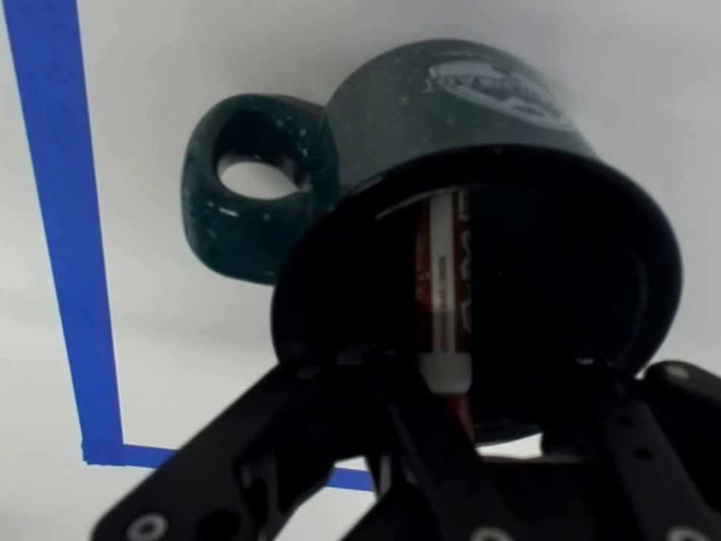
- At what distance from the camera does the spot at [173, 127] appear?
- Looks like 20.2 cm.
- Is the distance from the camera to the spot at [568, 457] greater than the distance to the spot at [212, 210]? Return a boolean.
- False
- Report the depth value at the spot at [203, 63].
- It's 18.7 cm away.
